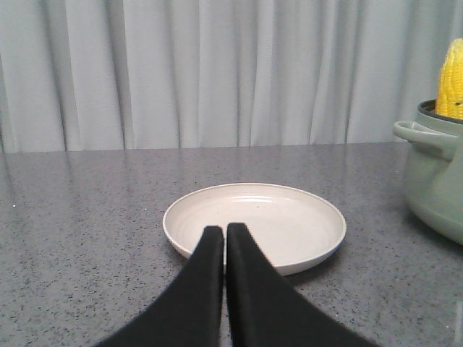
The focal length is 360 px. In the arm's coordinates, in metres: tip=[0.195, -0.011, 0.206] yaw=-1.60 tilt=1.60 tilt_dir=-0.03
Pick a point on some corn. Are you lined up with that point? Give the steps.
Corn: at (449, 103)
Spot straight below the gripper: below the image
Offset right in the image ≈ 0.257 m
Offset up in the image ≈ 0.296 m
Image right, in the arm's axes = (cos(yaw), sin(yaw)) = (cos(-1.60), sin(-1.60)) = (-0.029, -1.000)
Image up, in the arm's axes = (-sin(yaw), cos(yaw)) = (1.000, -0.029)
Move = offset right · image right + offset up · image up = 0.257 · (-0.029, -1.000) + 0.296 · (1.000, -0.029) = (0.289, -0.266) m
Goal = tip + move = (0.195, -0.011) + (0.289, -0.266) = (0.484, -0.277) m
Distance to move = √(0.289² + (-0.266)²) = 0.393 m
Lined up (within 0.02 m)? 0.393 ≥ 0.02, so no
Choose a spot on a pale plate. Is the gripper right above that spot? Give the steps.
Pale plate: at (298, 229)
Spot straight below the gripper: below the image
Offset right in the image ≈ 0.088 m
Offset up in the image ≈ 0.256 m
Image right, in the arm's axes = (cos(yaw), sin(yaw)) = (cos(-1.60), sin(-1.60)) = (-0.029, -1.000)
Image up, in the arm's axes = (-sin(yaw), cos(yaw)) = (1.000, -0.029)
Move = offset right · image right + offset up · image up = 0.088 · (-0.029, -1.000) + 0.256 · (1.000, -0.029) = (0.253, -0.095) m
Goal = tip + move = (0.195, -0.011) + (0.253, -0.095) = (0.448, -0.106) m
Distance to move = √(0.253² + (-0.095)²) = 0.270 m
Lined up (within 0.02 m)? 0.270 ≥ 0.02, so no
